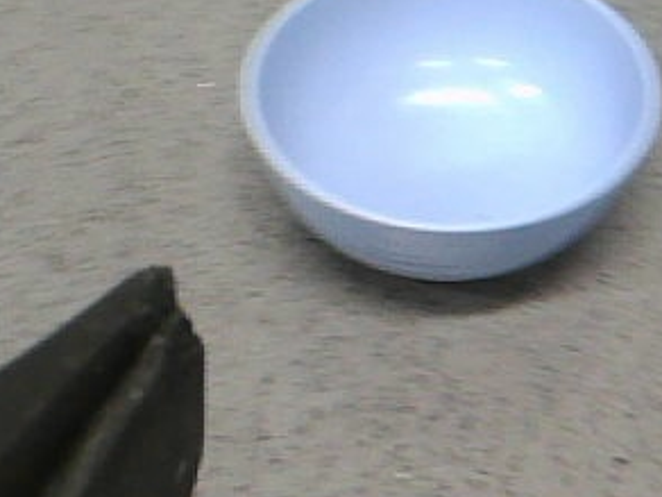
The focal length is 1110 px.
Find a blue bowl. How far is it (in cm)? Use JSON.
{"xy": [450, 112], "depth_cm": 41.1}
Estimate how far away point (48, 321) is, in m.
0.35
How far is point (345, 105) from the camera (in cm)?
40.0
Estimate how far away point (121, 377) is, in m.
0.09
